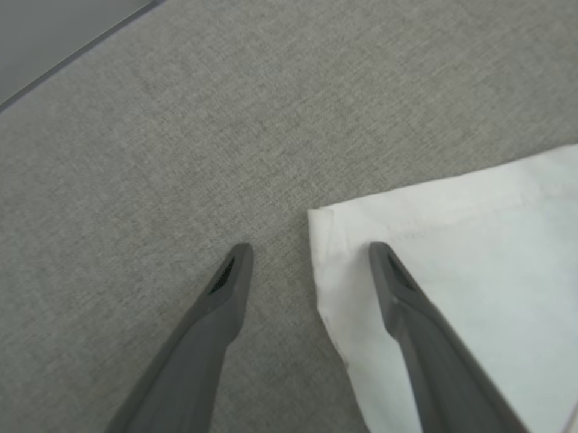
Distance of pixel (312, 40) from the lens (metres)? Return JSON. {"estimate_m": 0.118}
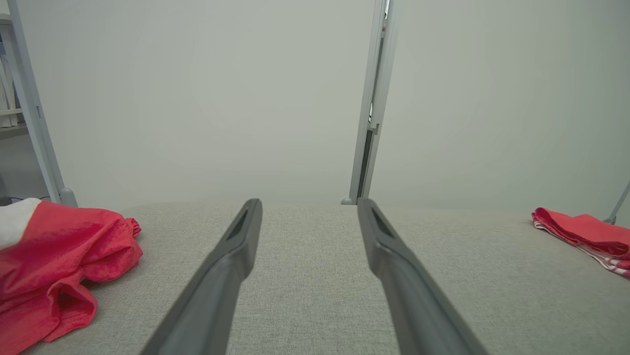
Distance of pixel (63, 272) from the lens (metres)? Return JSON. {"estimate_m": 0.215}
